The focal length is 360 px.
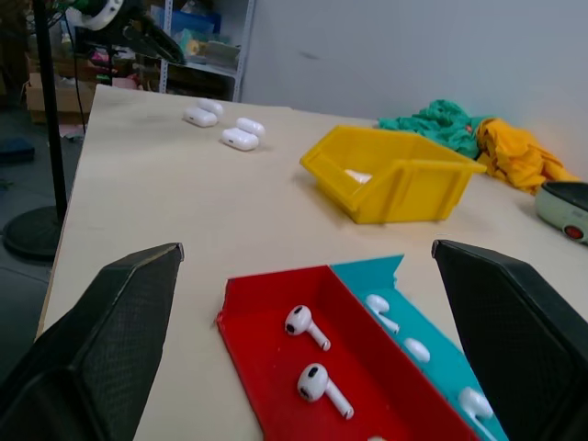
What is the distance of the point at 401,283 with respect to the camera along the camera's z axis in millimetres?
321

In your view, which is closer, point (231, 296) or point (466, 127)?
point (231, 296)

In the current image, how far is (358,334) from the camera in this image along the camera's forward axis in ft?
0.746

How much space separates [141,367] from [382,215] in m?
0.366

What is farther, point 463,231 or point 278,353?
point 463,231

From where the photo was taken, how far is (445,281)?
0.319 ft

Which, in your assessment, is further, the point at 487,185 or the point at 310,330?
the point at 487,185

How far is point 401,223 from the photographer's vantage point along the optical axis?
43.6cm

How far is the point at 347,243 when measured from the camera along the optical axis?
1.197 ft

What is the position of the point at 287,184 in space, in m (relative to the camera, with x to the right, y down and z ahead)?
(-0.003, -0.047, 0.465)

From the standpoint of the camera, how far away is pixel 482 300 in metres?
0.078

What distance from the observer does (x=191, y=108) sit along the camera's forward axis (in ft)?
1.998

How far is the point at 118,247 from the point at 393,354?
0.697 feet

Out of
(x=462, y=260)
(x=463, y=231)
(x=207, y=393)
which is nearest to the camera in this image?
(x=462, y=260)

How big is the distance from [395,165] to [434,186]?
2.99 inches

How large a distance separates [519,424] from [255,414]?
14.7 centimetres

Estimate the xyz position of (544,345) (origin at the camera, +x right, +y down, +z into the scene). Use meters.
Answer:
(0.043, 0.021, 0.060)

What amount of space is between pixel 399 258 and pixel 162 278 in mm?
245

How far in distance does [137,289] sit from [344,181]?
0.346 metres

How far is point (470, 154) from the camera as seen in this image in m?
0.763

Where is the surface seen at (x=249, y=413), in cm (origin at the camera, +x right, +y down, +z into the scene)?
(-2.1, 9.9, 18.5)

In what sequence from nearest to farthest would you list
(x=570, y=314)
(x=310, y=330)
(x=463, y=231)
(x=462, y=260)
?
(x=570, y=314), (x=462, y=260), (x=310, y=330), (x=463, y=231)

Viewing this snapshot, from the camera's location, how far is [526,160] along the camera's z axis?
71.0 centimetres
